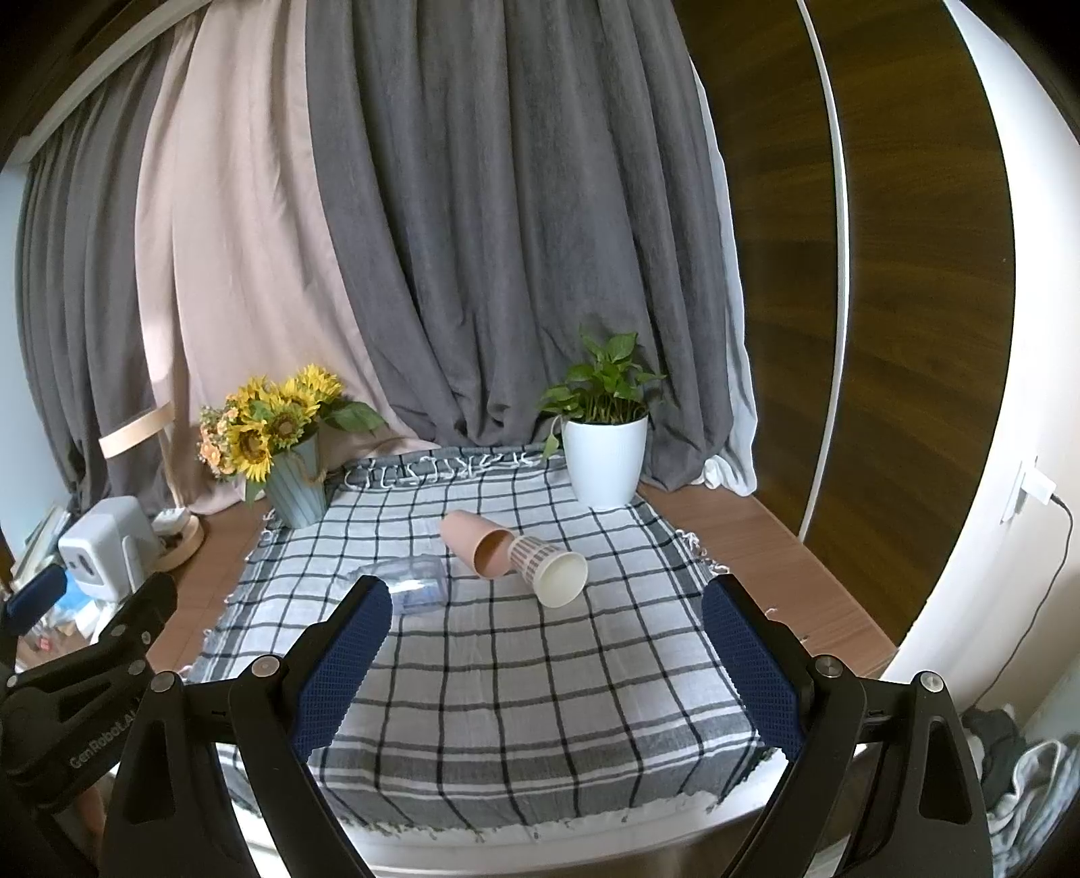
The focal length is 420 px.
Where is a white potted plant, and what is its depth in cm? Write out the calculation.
Pixel: (601, 412)
Opposite edges: (576, 496), (616, 335)
Span in the image = √((616 − 576)² + (496 − 335)²) = 166 px
Real span ≈ 27.1 cm
Depth = focal length × real span ÷ span in the image = 420 × 27.1 ÷ 166 = 68.6 cm
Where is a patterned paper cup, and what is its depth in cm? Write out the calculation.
Pixel: (553, 571)
Opposite edges: (510, 560), (582, 587)
Span in the image = √((582 − 510)² + (587 − 560)²) = 77 px
Real span ≈ 9.6 cm
Depth = focal length × real span ÷ span in the image = 420 × 9.6 ÷ 77 = 52.4 cm
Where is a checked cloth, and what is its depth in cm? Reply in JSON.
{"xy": [497, 708], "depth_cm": 35.8}
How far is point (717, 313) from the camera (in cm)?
58.7
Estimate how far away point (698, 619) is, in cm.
44.3
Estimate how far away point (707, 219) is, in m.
0.530
